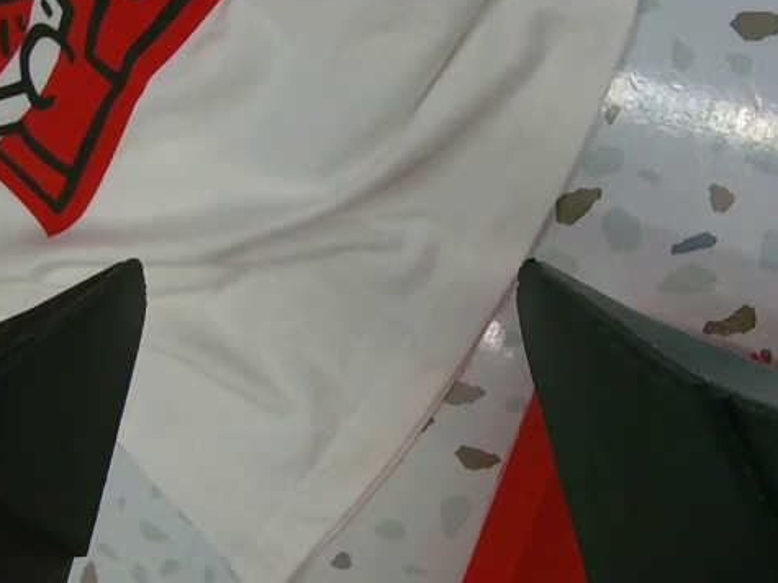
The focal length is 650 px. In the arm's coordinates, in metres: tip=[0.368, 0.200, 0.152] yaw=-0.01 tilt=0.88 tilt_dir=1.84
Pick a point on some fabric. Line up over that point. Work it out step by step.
Fabric: pixel (266, 51)
Going straight down, the gripper lands at: (433, 229)
Error right in the picture ~ -0.076 m
Error up in the picture ~ 0.080 m
Picture right, in the arm's axes = (cos(yaw), sin(yaw)) = (cos(-0.01), sin(-0.01)) = (1.000, -0.010)
Picture up, in the arm's axes = (-sin(yaw), cos(yaw)) = (0.010, 1.000)
Move = error right * picture right + error up * picture up = -0.076 * (1.000, -0.010) + 0.080 * (0.010, 1.000) = (-0.075, 0.081) m
Target = tip + move = (0.368, 0.200) + (-0.075, 0.081) = (0.293, 0.281) m
Length of the move = sqrt((-0.075)**2 + 0.081**2) = 0.110 m
Lined up before the move (within 0.02 m)? 0.110 >= 0.02, so no
